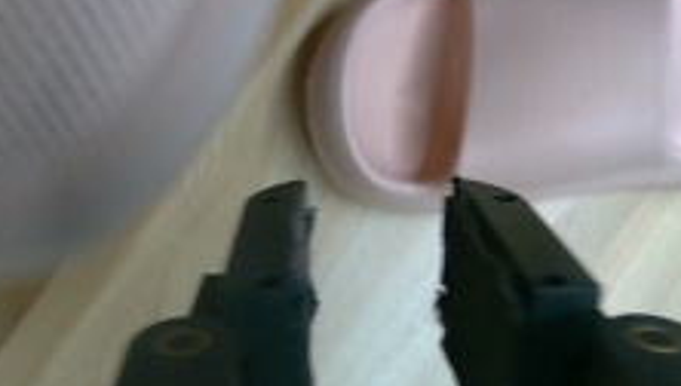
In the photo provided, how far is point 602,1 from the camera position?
25.4 centimetres

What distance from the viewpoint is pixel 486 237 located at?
0.330 ft

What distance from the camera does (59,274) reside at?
0.925 ft

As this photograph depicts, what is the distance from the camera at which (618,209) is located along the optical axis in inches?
12.69

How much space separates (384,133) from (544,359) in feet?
0.673

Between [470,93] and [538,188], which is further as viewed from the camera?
[538,188]

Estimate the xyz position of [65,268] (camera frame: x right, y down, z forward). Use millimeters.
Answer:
(-118, 32, 282)

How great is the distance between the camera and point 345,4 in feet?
1.008

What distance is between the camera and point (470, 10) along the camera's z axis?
0.266 m

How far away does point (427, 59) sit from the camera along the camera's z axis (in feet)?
0.915

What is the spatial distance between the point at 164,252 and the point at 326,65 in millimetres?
107

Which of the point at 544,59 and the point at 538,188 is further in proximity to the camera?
the point at 538,188

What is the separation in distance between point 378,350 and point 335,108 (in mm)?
111

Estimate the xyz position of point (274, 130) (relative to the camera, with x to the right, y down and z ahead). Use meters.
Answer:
(-0.029, -0.027, 0.300)

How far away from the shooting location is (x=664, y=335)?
0.079 metres

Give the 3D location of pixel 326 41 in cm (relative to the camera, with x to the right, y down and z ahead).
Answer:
(-0.6, -6.4, 29.2)

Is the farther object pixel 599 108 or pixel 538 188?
pixel 538 188

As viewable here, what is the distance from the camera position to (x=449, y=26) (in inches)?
10.77

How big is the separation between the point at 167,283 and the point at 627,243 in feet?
0.715

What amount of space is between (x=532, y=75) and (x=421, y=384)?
146 mm
